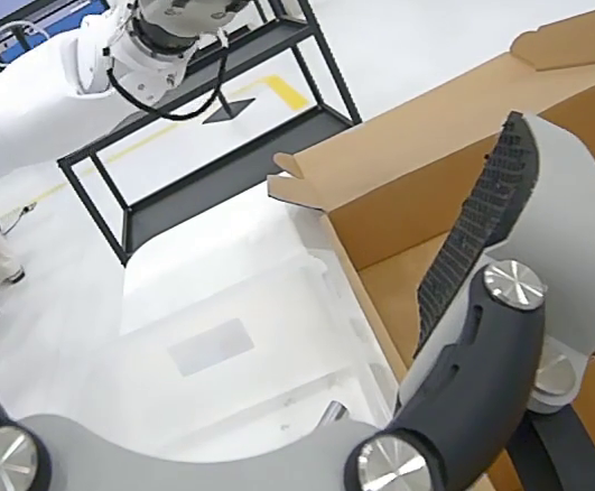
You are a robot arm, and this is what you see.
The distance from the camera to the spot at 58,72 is 46.3 centimeters.
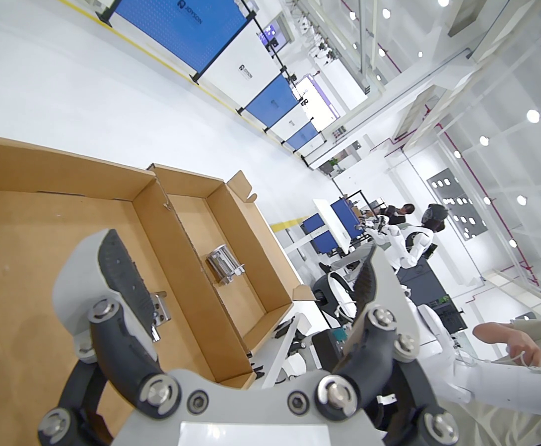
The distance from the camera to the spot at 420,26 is 470.4 centimeters.
